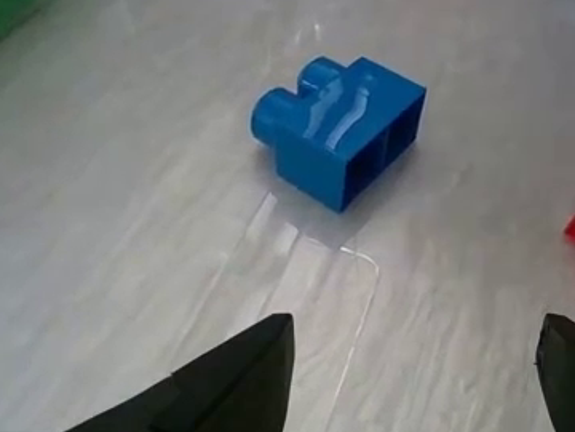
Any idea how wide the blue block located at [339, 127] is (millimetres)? 68 millimetres.
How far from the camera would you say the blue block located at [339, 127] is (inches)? 8.3 inches.
